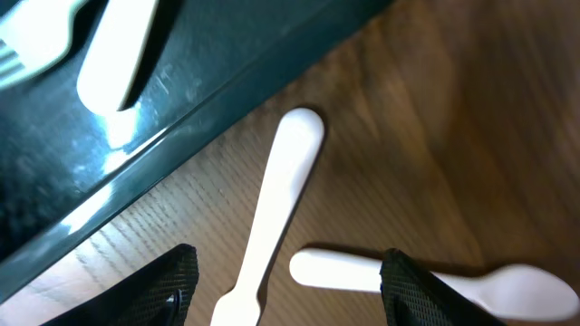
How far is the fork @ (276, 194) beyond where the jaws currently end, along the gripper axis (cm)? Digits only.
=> 6.5
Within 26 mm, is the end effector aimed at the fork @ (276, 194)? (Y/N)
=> Y.
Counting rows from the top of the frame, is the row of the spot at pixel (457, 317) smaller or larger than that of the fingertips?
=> Larger.
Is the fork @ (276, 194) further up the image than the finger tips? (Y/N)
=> Y.
